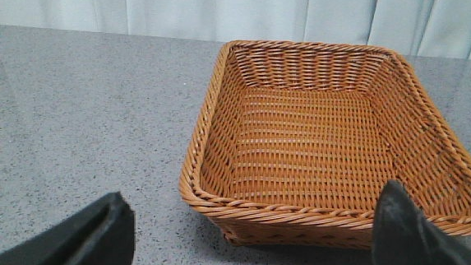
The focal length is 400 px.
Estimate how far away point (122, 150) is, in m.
0.438
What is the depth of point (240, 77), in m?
0.539
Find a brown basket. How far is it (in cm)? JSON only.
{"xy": [306, 127], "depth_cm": 48.3}
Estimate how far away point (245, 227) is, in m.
0.302
